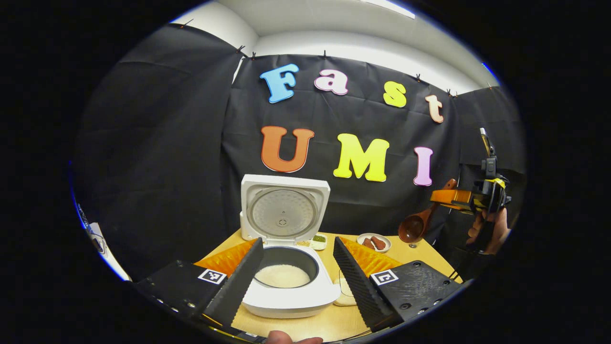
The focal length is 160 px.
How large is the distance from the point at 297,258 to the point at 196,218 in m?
0.67

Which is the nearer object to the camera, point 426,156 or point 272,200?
point 272,200

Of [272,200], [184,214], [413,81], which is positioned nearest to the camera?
[272,200]

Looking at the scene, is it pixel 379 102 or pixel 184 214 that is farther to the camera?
pixel 379 102

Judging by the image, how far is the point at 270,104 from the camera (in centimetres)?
83.4

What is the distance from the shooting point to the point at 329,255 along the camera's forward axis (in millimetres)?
584

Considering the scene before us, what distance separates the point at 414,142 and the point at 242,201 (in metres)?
1.02

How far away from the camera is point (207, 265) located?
0.07 metres

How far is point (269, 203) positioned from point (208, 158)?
2.044 ft

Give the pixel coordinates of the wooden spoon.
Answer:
(415, 224)

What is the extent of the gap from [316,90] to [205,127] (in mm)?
710

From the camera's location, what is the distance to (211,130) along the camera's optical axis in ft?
2.40

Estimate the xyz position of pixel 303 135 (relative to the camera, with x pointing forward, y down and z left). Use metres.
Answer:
(0.858, -0.259, 0.005)

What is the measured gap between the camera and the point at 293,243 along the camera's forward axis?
445mm

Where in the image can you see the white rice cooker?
[286,298]

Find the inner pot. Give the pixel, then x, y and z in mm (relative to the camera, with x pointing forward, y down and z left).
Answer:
[282,276], at (360, 348, 66)

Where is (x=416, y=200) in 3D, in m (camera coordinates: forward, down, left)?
(0.794, 0.193, -0.742)

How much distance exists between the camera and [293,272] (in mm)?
392

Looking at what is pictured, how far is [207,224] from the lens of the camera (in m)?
0.77

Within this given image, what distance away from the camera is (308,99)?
0.82 metres
